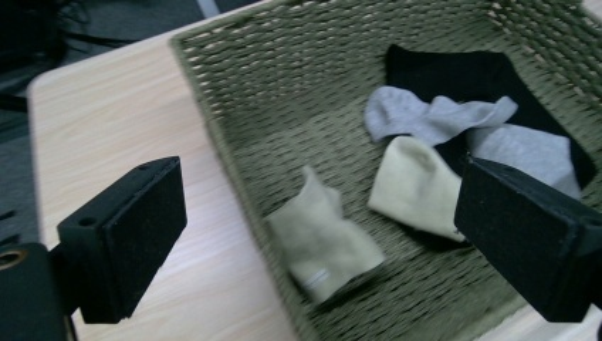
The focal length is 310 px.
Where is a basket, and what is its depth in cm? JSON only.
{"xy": [284, 85], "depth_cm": 33.1}
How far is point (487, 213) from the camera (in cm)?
8.5
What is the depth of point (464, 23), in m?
0.389
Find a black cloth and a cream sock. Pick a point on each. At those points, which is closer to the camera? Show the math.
Black cloth: at (455, 70), depth: about 35.0 cm
Cream sock: at (323, 240), depth: about 23.8 cm
Compare the depths: 23.8 < 35.0
Answer: cream sock
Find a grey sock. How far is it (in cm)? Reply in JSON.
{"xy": [426, 118], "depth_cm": 29.7}
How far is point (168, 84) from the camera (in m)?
0.371
